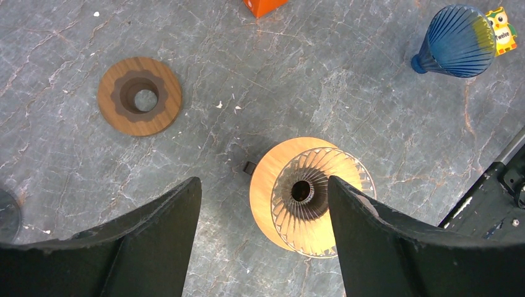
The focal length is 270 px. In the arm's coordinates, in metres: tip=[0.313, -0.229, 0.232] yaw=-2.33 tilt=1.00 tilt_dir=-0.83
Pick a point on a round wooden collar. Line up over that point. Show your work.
Round wooden collar: at (139, 73)
Spot straight below the gripper: (251, 181)
Gap right in the image ≈ -0.135 m
Gap up in the image ≈ 0.132 m
Image right, in the arm's axes = (cos(yaw), sin(yaw)) = (cos(-2.33), sin(-2.33)) = (-0.688, -0.725)
Image up, in the arm's axes = (-sin(yaw), cos(yaw)) = (0.725, -0.688)
Move = gap right × image right + gap up × image up = -0.135 × (-0.688, -0.725) + 0.132 × (0.725, -0.688) = (0.189, 0.007) m
Goal = tip + move = (0.313, -0.229) + (0.189, 0.007) = (0.502, -0.222) m
Distance to move = √(0.189² + 0.007²) = 0.189 m
Lined up to begin with (within 0.02 m)? 0.189 ≥ 0.02, so no
